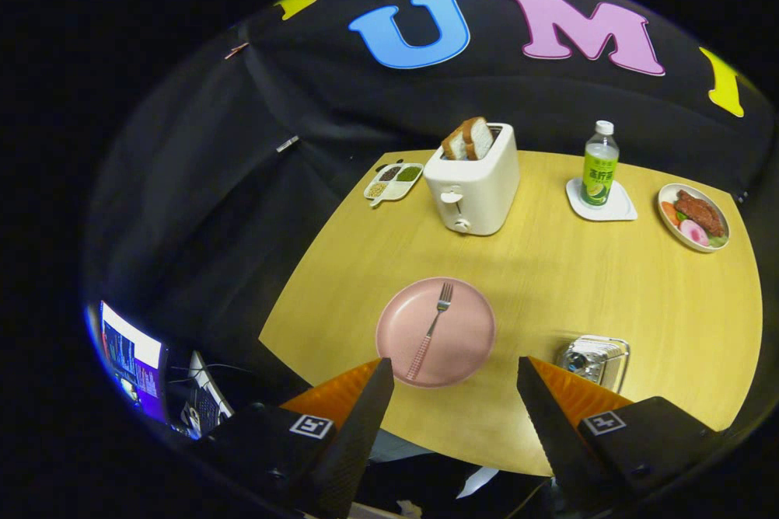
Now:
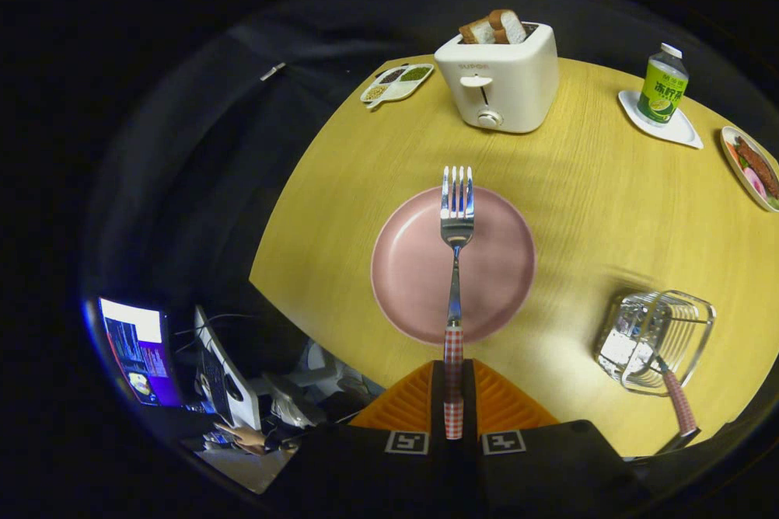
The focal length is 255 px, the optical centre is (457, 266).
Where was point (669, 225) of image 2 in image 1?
[605, 292]
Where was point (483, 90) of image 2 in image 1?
[457, 203]
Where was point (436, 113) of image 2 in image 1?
[424, 216]
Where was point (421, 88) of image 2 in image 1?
[413, 190]
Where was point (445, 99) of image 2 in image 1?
[431, 204]
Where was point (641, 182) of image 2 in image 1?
[580, 263]
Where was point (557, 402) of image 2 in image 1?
[525, 439]
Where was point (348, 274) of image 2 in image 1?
[353, 344]
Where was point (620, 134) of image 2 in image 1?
[564, 223]
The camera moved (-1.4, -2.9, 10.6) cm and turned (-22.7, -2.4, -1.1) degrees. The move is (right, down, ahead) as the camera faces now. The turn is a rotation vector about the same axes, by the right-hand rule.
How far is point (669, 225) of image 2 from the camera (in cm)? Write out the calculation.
Match in image 1: (605, 292)
Lens distortion: too large to triangulate
Estimated depth: about 23.5 cm
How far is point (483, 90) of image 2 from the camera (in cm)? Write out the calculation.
Match in image 1: (457, 203)
Lens distortion: too large to triangulate
Estimated depth: about 23.0 cm
